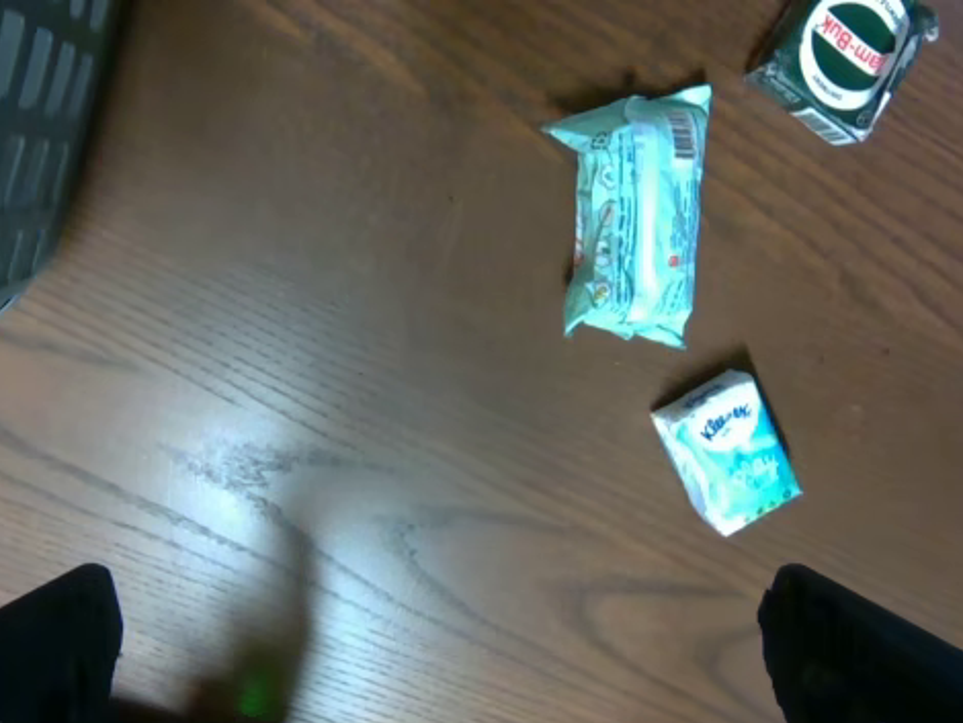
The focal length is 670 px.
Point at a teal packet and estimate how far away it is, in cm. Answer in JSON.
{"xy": [638, 140], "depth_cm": 29.9}
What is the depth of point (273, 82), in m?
0.32
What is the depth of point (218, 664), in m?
0.38
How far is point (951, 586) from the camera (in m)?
0.41
